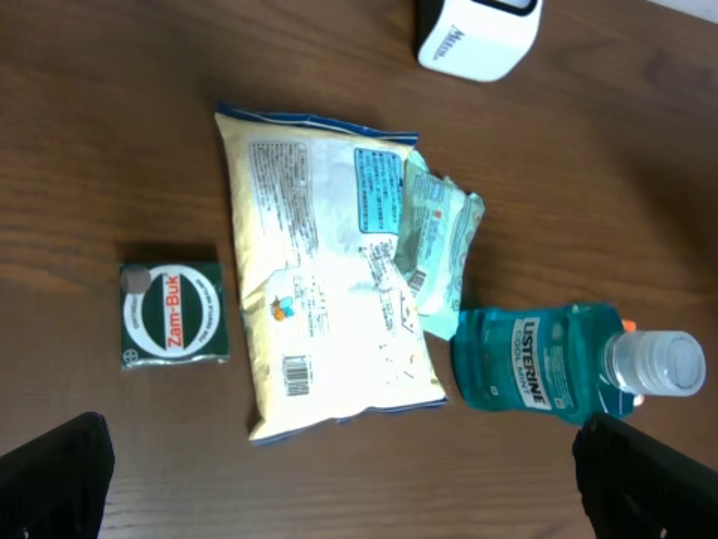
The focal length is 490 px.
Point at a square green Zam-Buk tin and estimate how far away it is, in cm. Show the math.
Location: (171, 292)
Edge pixels: (122, 316), (225, 313)
Span in the image = √((225 - 122)² + (316 - 313)²) = 103 px
Actual span ≈ 5.9 cm
Distance = focal length · actual span / span in the image = 490 · 5.9 / 103 = 28.1 cm
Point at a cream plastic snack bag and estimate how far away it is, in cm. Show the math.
Location: (329, 315)
Edge pixels: (315, 118), (347, 417)
Span in the image = √((347 - 315)² + (417 - 118)²) = 301 px
Actual span ≈ 19.4 cm
Distance = focal length · actual span / span in the image = 490 · 19.4 / 301 = 31.6 cm
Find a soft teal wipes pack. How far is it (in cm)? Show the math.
Location: (443, 211)
Edge pixels: (427, 330), (446, 177)
Span in the image = √((446 - 427)² + (330 - 177)²) = 154 px
Actual span ≈ 11.6 cm
Distance = focal length · actual span / span in the image = 490 · 11.6 / 154 = 36.9 cm
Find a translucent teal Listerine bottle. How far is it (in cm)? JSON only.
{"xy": [552, 361], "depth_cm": 28.7}
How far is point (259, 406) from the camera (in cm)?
30.6
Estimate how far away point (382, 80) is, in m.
0.400
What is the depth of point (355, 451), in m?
0.343
